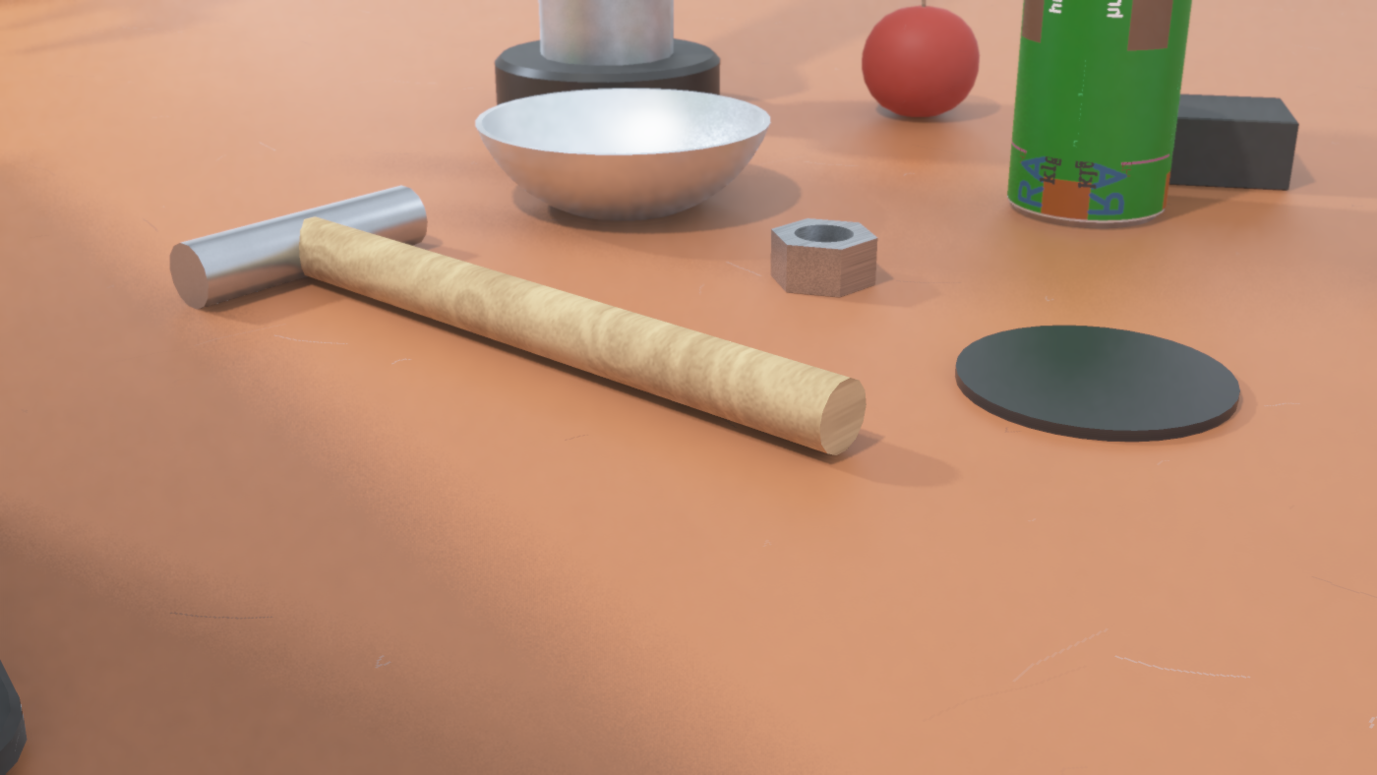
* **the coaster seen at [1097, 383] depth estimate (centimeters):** 50.8
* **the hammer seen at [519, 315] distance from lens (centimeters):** 52.9
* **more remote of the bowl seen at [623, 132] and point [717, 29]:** point [717, 29]
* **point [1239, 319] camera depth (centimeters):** 57.7
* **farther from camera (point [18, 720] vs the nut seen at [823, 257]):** nut seen at [823, 257]
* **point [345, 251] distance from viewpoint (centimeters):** 59.0
